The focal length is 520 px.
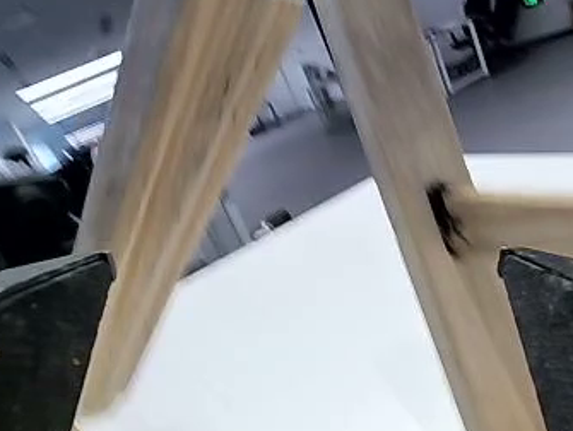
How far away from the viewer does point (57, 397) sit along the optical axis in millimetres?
78

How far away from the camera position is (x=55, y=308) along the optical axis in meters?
0.079

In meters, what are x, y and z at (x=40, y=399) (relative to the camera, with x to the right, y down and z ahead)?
(-0.035, 0.026, 0.073)

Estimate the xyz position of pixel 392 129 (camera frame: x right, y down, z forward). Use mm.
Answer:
(40, -33, 199)

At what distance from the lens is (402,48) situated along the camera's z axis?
19.6cm

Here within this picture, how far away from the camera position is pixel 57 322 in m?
0.079

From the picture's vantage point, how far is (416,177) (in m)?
0.203

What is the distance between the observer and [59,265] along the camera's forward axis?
84mm

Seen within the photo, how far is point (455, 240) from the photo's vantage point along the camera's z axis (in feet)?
0.674

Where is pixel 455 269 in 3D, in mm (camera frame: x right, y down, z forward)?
(69, 22, 210)

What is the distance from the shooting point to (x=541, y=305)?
85 mm

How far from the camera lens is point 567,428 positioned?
0.077 meters
